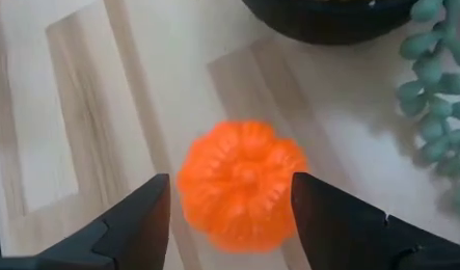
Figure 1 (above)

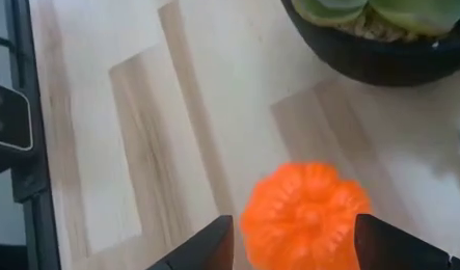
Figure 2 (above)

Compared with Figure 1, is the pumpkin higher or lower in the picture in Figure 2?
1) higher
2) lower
2
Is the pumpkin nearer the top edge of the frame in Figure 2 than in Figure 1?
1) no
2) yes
1
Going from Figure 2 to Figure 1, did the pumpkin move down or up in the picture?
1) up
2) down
1
